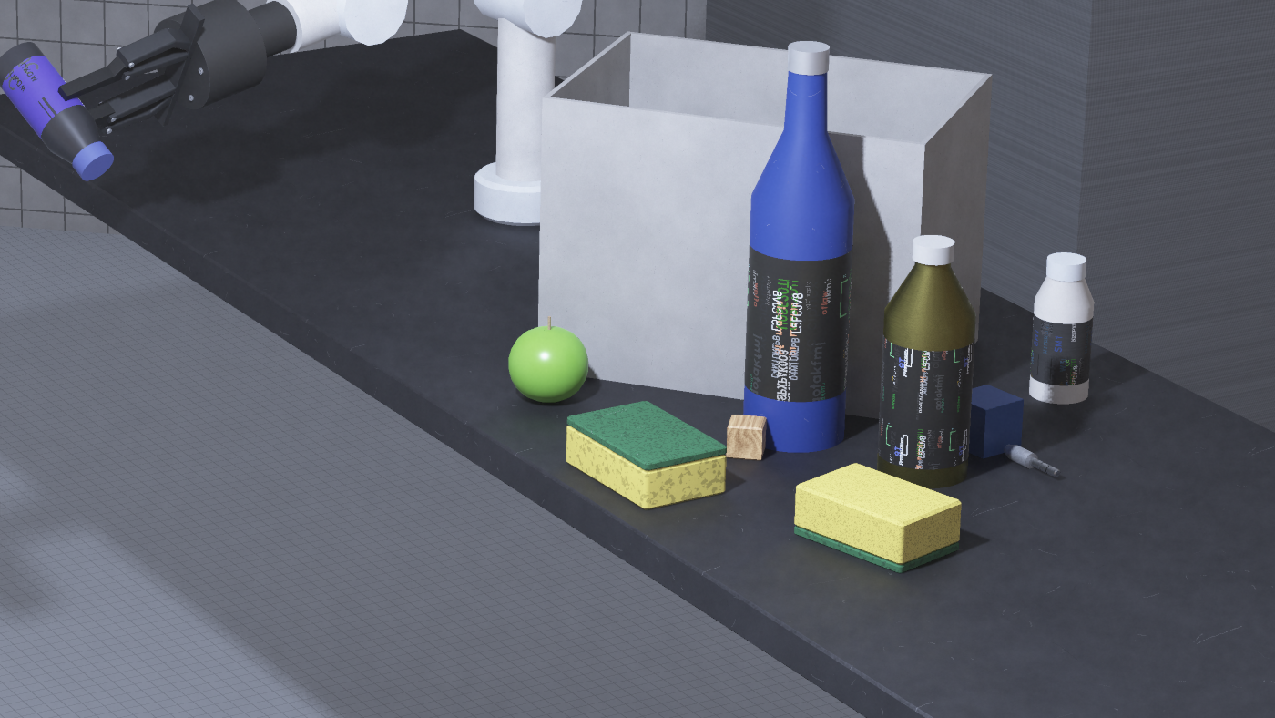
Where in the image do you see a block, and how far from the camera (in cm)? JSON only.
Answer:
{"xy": [746, 437], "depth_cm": 325.2}

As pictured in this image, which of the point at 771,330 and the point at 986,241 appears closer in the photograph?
the point at 771,330

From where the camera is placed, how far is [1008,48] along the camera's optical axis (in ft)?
15.854

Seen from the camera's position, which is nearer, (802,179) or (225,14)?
(802,179)

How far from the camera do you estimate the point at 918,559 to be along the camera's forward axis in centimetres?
307.3

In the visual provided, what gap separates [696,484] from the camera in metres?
3.177

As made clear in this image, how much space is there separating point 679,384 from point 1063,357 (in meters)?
0.293

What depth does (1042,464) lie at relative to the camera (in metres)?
3.242

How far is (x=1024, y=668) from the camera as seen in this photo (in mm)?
2917

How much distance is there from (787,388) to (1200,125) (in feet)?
5.475

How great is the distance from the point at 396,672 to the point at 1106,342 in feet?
2.898

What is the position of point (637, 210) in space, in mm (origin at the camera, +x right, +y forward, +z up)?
(0, 3355, 113)

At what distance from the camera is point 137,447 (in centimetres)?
514.4

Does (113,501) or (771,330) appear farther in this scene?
(113,501)

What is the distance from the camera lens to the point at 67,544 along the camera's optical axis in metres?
4.866

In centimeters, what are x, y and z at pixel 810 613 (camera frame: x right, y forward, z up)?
(11.7, 299.4, -17.2)

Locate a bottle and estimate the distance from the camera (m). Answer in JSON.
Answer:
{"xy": [1062, 333], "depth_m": 3.366}

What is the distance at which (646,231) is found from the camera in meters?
3.358

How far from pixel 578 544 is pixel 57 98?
157.3cm
